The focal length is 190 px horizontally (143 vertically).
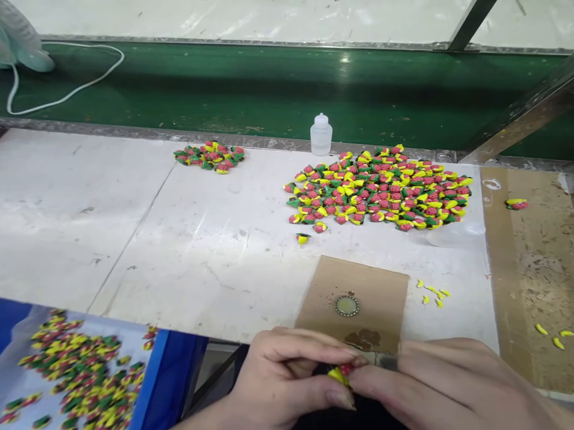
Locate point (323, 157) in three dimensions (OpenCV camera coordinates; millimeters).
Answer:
(70, -141, 341)

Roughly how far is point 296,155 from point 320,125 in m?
0.09

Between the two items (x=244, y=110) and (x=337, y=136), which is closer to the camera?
(x=337, y=136)

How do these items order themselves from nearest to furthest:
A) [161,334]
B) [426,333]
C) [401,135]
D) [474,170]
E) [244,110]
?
[426,333]
[474,170]
[401,135]
[161,334]
[244,110]

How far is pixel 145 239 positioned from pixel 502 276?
545mm

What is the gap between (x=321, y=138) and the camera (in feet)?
0.97

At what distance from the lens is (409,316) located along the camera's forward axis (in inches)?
8.76

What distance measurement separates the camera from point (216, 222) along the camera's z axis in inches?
13.10

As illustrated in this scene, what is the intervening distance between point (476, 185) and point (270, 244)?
364 mm

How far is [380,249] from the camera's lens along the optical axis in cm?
26.3

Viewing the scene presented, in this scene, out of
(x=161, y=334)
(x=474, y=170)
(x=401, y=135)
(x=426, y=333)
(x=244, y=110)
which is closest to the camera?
(x=426, y=333)

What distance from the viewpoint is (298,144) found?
363mm

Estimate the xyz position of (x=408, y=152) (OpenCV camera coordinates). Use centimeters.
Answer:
(22.3, -15.2, 31.5)

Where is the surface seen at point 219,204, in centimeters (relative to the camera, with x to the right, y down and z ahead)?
(-11.3, -2.5, 34.5)

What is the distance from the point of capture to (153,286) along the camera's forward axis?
310 millimetres

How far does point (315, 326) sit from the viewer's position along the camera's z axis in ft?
0.76

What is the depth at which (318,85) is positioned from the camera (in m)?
0.42

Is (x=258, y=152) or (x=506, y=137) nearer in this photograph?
(x=506, y=137)

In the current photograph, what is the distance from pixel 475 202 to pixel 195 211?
1.527 feet

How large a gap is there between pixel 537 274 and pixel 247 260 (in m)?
0.41

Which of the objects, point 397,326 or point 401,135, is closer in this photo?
point 397,326

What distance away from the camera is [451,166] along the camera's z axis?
0.949ft

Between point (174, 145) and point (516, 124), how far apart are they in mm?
553
